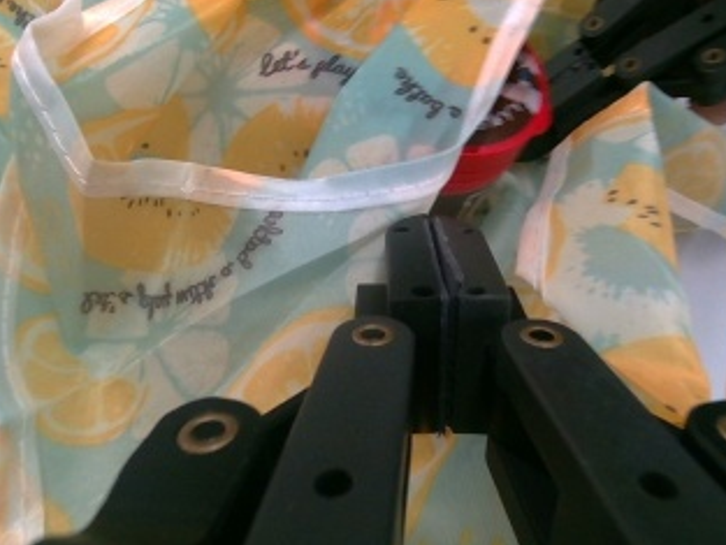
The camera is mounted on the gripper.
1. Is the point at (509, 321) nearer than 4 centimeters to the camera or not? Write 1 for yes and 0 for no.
0
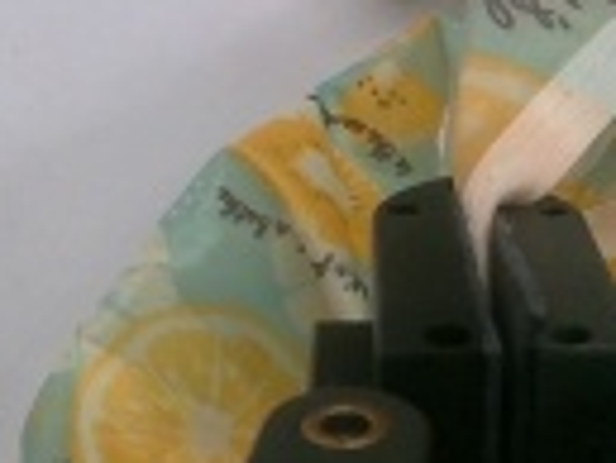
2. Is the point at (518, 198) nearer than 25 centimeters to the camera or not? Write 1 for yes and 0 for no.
1
